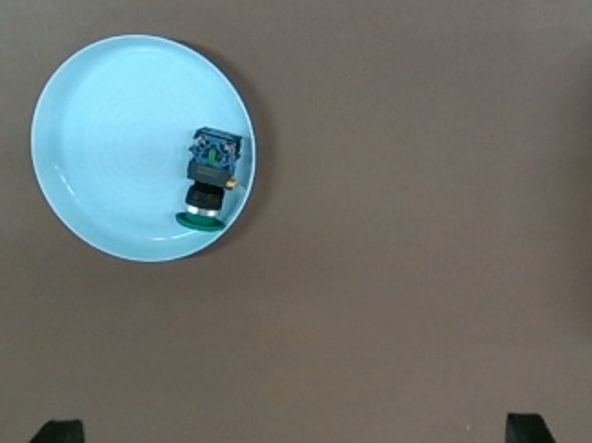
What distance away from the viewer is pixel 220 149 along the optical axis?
556mm

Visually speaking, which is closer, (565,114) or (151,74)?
(565,114)

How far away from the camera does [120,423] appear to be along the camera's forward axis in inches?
26.16

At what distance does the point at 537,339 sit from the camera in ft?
1.924

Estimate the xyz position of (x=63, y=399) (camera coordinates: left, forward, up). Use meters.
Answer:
(0.208, 0.666, -0.159)

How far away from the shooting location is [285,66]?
558 millimetres

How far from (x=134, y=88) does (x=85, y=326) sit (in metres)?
0.217

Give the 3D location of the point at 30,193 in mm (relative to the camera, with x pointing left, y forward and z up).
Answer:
(225, 619, 25)

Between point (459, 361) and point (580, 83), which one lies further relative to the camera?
point (459, 361)

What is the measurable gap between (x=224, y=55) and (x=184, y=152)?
0.086 m

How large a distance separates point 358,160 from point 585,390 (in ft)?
0.895

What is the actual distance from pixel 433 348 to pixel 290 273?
0.446 ft

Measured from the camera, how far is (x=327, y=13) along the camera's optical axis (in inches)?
21.36

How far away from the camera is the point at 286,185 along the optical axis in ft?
1.916

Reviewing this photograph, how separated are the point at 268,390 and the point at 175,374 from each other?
0.274 feet

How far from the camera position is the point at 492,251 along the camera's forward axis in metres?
0.573

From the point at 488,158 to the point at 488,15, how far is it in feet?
0.366

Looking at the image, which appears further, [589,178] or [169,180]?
[169,180]

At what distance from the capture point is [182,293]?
0.623 meters

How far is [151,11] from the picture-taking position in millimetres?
563

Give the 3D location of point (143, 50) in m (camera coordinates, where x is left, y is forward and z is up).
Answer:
(0.121, 0.566, 0.137)
